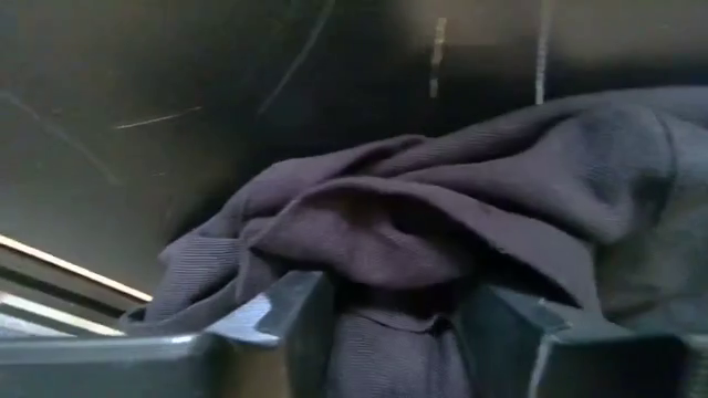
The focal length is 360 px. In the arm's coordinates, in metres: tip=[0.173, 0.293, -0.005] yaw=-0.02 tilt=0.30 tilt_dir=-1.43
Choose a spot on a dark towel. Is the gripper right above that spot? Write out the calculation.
Dark towel: pixel (498, 166)
Going straight down, the gripper lands at: (395, 260)
Offset right in the image: about 0.019 m
Offset up in the image: about 0.039 m
Image right, in the arm's axes = (cos(yaw), sin(yaw)) = (cos(-0.02), sin(-0.02)) = (1.000, -0.020)
Image up, in the arm's axes = (-sin(yaw), cos(yaw)) = (0.020, 1.000)
Move = offset right * image right + offset up * image up = 0.019 * (1.000, -0.020) + 0.039 * (0.020, 1.000) = (0.020, 0.039) m
New position = tip + move = (0.173, 0.293) + (0.020, 0.039) = (0.193, 0.332) m
Distance to move = sqrt(0.020^2 + 0.039^2) = 0.044 m
Lined up (within 0.02 m)? 0.044 >= 0.02, so no
